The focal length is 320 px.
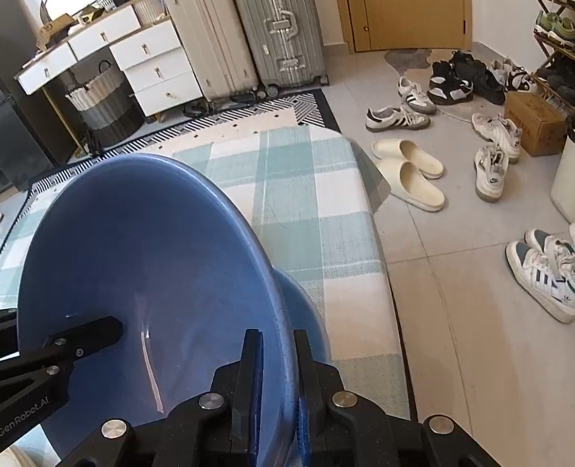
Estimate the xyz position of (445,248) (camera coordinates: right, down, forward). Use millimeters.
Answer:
(459, 35, 833)

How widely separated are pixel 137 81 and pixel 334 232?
169.8 cm

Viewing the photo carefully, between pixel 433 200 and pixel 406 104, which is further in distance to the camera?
pixel 406 104

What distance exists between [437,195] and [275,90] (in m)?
1.102

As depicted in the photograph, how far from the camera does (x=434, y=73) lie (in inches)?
56.23

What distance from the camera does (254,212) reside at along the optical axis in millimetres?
383

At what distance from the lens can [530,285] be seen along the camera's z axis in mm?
663

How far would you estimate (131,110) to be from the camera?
5.716 ft

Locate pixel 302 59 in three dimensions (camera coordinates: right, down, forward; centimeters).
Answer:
(9.3, -94.3, 151.4)

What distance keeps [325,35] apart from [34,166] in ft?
7.351

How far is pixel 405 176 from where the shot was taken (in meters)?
0.993

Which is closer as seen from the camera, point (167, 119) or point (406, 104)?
point (406, 104)

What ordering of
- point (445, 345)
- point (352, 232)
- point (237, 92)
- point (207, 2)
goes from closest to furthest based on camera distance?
point (352, 232), point (445, 345), point (207, 2), point (237, 92)

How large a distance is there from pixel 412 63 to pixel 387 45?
31.7 cm

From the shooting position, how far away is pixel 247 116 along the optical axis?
1535mm

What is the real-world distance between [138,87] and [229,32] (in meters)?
0.607

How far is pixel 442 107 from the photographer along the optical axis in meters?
1.298

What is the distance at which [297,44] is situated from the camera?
144.4cm

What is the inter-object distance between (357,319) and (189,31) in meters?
1.623

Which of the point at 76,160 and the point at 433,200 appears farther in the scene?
the point at 76,160

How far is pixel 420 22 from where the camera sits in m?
1.726

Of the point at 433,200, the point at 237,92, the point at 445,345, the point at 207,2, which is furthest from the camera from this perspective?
the point at 237,92

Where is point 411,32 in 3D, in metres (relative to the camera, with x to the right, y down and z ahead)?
(0.904, -1.461, 1.800)
